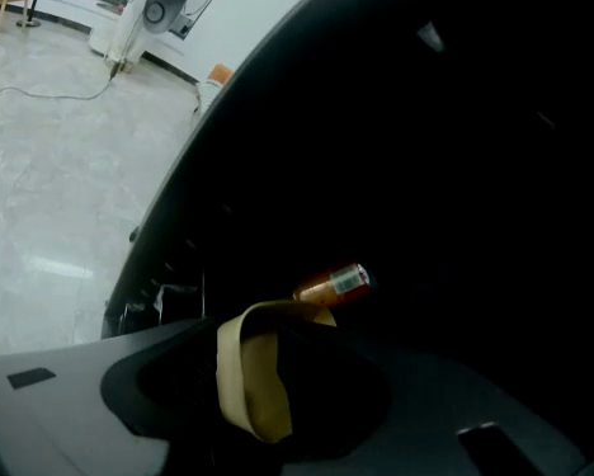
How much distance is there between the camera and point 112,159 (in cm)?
62.3

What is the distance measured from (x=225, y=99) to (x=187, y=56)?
251.7 centimetres

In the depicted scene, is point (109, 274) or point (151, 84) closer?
point (109, 274)

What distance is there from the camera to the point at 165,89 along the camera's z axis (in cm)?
120.2

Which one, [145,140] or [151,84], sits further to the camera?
[151,84]

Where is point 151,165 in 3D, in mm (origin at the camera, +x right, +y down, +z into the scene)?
(-795, -401, 818)

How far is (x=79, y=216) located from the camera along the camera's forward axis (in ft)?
1.42

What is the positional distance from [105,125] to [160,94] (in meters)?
0.80

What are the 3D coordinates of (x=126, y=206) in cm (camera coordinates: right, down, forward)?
(-74.3, -13.1, 62.4)

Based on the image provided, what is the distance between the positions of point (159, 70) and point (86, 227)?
2.05 m

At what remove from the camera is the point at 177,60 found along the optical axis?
1.32 meters

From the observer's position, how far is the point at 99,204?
0.52 m

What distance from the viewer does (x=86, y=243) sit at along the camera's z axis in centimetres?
43.7

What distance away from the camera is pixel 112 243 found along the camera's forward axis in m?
0.52

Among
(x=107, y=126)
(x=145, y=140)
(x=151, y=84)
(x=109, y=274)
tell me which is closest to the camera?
(x=109, y=274)

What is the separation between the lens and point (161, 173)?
0.86 metres

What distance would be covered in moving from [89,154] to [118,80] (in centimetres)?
94.2

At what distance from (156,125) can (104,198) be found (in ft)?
2.54

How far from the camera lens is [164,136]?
982 mm

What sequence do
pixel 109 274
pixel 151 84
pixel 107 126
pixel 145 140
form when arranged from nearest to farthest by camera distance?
1. pixel 109 274
2. pixel 107 126
3. pixel 145 140
4. pixel 151 84

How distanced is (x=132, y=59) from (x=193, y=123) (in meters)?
0.85

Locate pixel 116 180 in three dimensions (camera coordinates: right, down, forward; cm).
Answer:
(-82.4, -25.7, 61.1)
